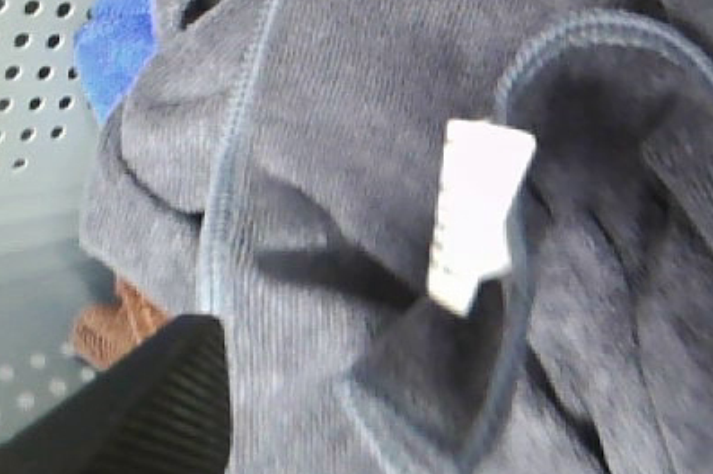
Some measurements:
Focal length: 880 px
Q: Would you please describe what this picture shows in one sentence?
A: A black ridged gripper finger reaches over a heap of grey fabric with a white tag, with bits of blue and brown cloth beside it in a light-coloured container with holes in its side.
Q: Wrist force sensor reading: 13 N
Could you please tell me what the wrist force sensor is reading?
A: 13 N
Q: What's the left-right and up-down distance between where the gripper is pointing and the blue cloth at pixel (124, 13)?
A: Left: 10 cm and up: 2 cm
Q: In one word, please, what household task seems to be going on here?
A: Laundry
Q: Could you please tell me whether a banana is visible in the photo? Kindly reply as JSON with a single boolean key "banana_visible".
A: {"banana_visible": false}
